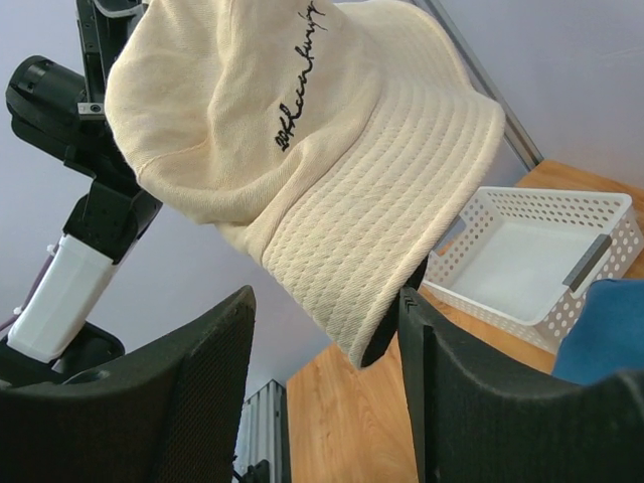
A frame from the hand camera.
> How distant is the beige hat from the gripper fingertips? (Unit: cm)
6.2 cm
